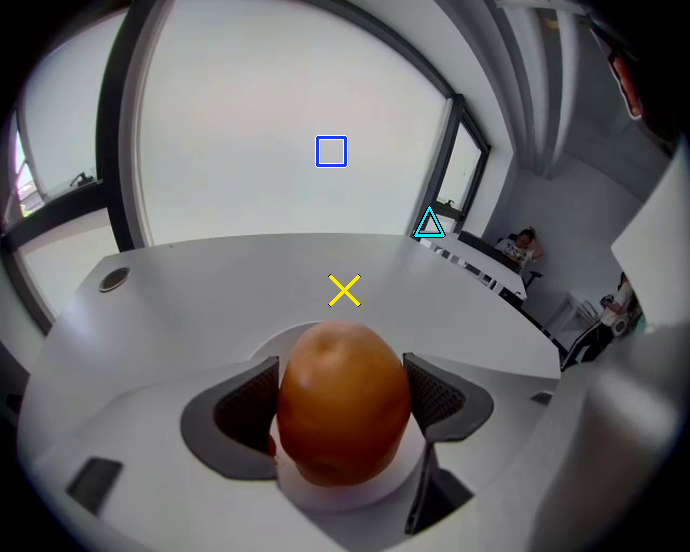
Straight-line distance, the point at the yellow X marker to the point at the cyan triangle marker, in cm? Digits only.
132.0
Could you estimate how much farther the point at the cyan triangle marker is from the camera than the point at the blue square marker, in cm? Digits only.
65.5
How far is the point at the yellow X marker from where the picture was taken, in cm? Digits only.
28.9
